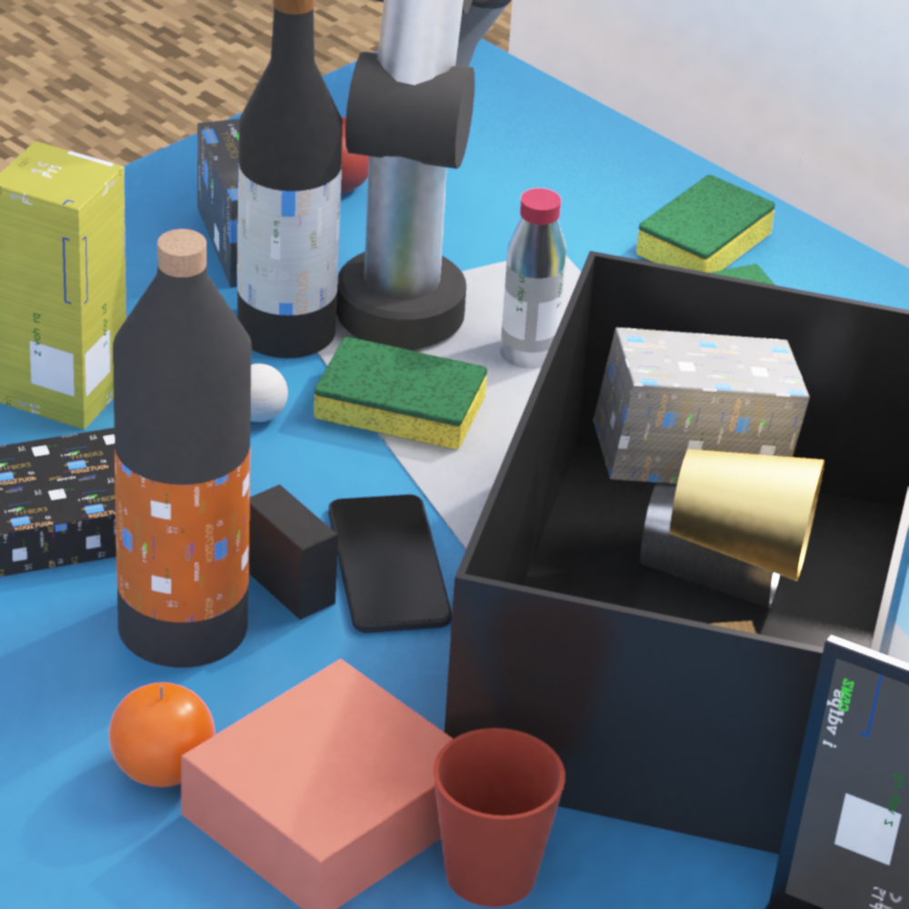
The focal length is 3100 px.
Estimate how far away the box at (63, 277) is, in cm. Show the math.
Physical size ~ 20.5 cm
Opposite edges: (63, 149), (63, 423)
Apparent size = 423 - 149 = 274 px
Distance = focal length * physical size / apparent size = 3100 * 20.5 / 274 = 231.9 cm
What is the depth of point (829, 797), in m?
1.862
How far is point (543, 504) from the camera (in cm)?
217.1
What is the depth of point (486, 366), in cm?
236.3
